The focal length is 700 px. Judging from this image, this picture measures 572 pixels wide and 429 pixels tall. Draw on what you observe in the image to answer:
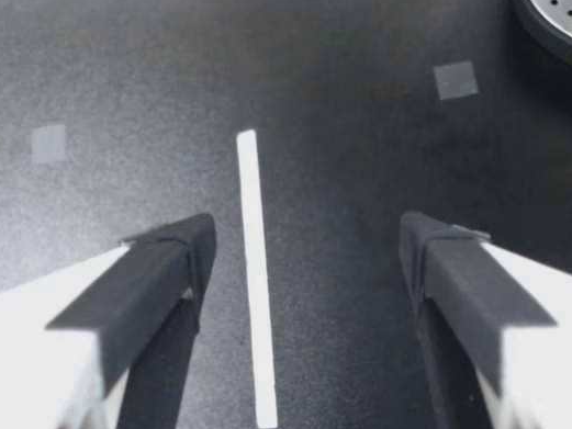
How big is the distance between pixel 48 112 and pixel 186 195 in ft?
0.315

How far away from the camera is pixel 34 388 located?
0.204ft

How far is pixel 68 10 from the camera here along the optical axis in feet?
1.329

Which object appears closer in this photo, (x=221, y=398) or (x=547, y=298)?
(x=547, y=298)

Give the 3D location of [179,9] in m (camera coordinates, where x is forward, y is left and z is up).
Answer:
(0.393, 0.059, 0.114)

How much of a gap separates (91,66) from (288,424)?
22.1cm

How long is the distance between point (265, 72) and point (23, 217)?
14.7cm

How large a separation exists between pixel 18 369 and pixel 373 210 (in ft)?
0.919

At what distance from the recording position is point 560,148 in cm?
33.1

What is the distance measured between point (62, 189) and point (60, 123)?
3.9 cm

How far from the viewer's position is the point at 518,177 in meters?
0.330

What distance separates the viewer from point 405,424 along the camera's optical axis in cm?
30.1

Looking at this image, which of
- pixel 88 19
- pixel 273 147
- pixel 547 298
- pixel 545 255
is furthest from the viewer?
pixel 88 19

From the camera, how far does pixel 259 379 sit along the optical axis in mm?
319

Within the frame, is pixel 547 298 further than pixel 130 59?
No

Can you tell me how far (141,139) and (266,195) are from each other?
0.249ft

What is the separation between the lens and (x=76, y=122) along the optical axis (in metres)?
0.379

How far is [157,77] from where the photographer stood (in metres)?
0.380

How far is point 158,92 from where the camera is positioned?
377mm

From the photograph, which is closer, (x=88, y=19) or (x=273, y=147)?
(x=273, y=147)

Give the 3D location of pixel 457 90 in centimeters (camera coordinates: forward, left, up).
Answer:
(34.9, -8.6, 6.2)

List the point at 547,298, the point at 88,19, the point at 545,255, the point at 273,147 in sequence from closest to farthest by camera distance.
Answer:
the point at 547,298 → the point at 545,255 → the point at 273,147 → the point at 88,19

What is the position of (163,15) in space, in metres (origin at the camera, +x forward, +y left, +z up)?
(0.393, 0.068, 0.111)
